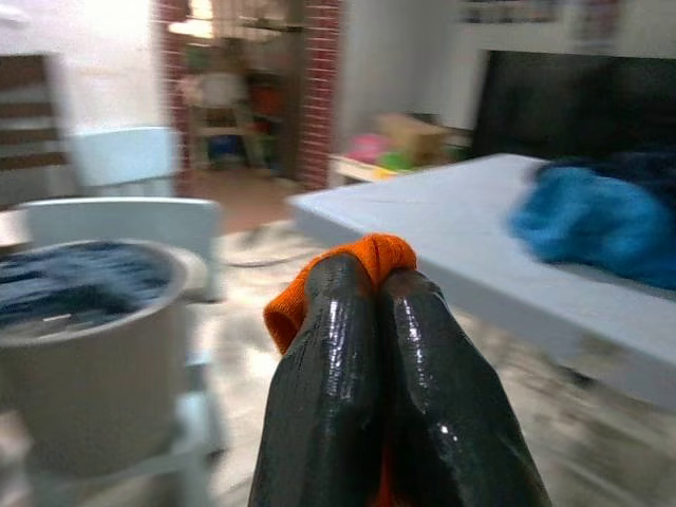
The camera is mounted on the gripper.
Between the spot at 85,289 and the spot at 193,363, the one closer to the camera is the spot at 85,289.
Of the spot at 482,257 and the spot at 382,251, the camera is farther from the spot at 482,257.
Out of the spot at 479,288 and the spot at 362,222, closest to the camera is the spot at 479,288.
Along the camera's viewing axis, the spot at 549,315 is 38 cm out.
